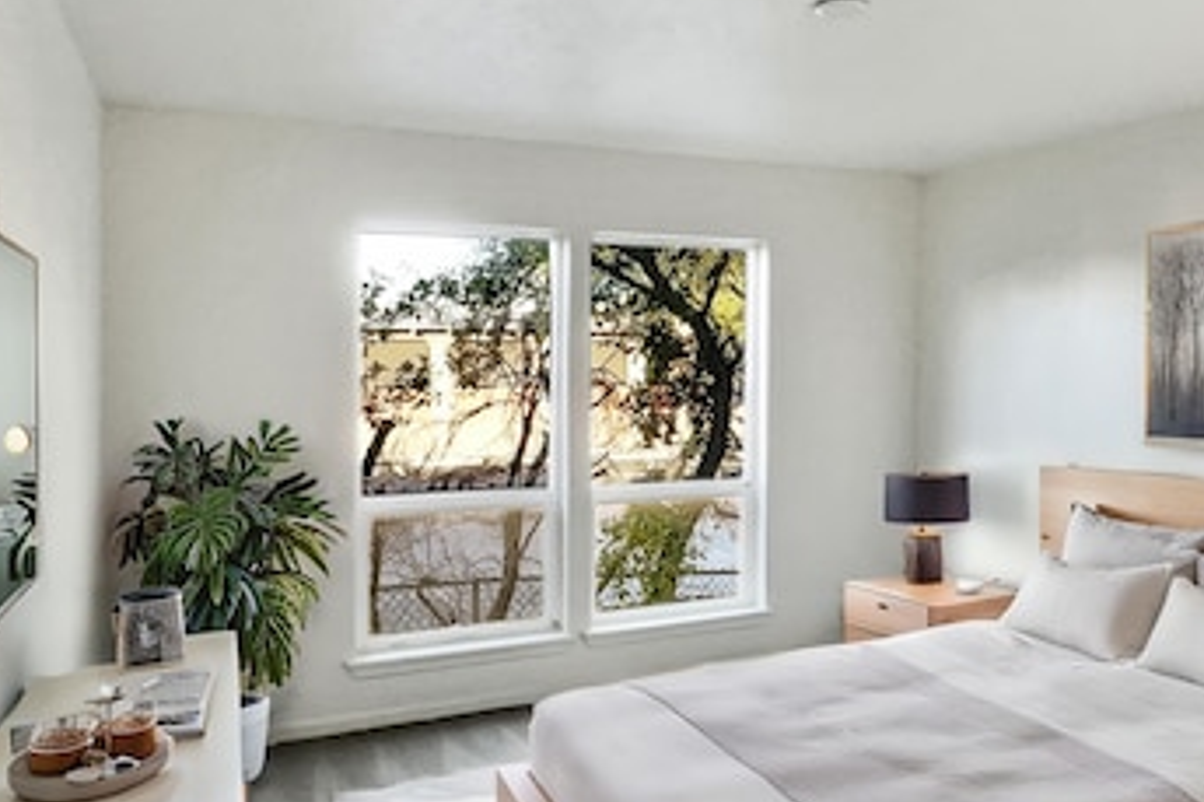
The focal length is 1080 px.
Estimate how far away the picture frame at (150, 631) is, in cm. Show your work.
Endpoints: (150, 587), (150, 664)
Real size ~ 19.1 cm
Apparent size = 664 - 587 = 77 px
Distance from the camera = focal length * real size / apparent size = 1080 * 19.1 / 77 = 267.9 cm
